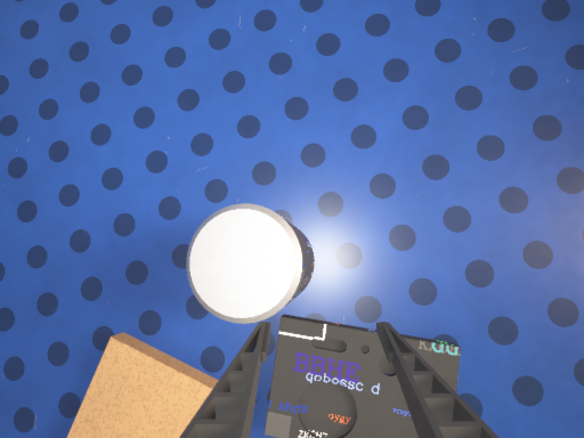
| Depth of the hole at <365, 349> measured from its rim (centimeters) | 0.3 |
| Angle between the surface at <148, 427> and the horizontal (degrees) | 0 |
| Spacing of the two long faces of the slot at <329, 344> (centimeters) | 1.0 |
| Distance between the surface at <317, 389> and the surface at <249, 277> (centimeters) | 14.3 |
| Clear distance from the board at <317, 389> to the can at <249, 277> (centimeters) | 1.0 |
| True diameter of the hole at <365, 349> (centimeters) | 0.7 |
